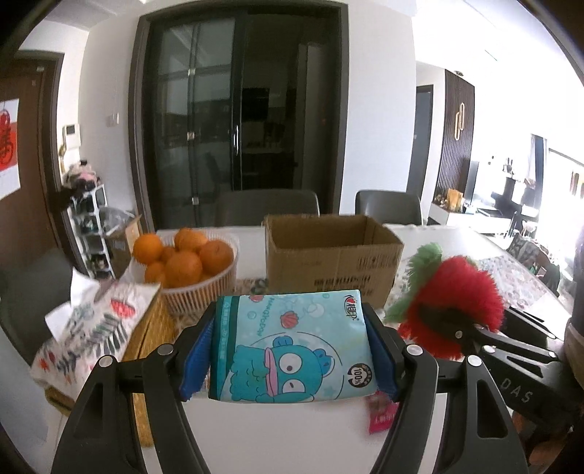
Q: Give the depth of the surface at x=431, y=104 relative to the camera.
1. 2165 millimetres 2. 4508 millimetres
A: 1
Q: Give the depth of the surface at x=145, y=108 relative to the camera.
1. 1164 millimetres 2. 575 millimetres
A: 1
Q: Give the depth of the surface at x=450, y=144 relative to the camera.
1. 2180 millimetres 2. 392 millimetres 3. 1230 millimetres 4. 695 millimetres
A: 1
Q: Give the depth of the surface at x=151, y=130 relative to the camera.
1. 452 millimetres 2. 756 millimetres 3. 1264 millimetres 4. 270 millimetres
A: 3
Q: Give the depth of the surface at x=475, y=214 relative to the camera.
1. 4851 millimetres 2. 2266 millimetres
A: 2
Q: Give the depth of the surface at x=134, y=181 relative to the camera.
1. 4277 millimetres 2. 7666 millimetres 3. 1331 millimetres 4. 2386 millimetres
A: 3
